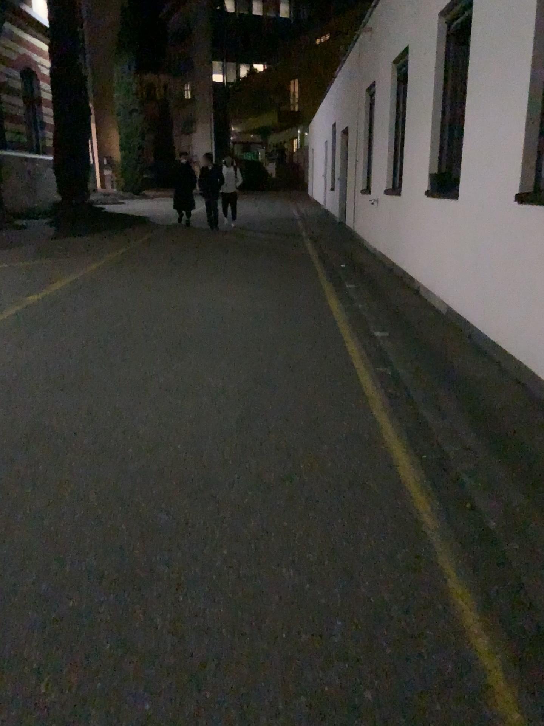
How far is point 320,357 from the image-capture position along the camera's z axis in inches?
182

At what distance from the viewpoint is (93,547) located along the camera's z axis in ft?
7.60

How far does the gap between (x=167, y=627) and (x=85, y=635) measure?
10.0 inches

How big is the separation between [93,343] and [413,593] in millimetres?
3556

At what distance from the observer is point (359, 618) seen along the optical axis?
1.99 meters

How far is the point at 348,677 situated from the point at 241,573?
0.58 m

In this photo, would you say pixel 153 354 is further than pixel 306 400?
Yes

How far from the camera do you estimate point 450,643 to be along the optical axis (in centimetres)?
188

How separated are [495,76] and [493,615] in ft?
11.4

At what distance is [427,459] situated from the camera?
3.07 m

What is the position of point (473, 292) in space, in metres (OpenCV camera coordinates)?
(1.58, -0.49, 4.72)

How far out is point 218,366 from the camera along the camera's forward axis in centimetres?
443

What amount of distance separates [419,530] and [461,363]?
2.10 m

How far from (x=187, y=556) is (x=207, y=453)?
0.86 metres

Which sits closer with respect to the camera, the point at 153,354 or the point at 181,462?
the point at 181,462

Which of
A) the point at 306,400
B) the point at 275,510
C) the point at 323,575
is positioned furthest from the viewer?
the point at 306,400

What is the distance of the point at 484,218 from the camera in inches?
176

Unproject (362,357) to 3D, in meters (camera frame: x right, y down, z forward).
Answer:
(0.70, 0.02, 4.61)

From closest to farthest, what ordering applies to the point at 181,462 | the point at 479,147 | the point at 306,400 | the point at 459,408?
the point at 181,462, the point at 459,408, the point at 306,400, the point at 479,147

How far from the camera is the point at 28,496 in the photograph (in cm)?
269

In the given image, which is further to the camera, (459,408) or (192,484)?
(459,408)

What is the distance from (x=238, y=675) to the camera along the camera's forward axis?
1.75 m

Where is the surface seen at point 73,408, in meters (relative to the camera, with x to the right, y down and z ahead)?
(-1.19, 0.32, 3.65)
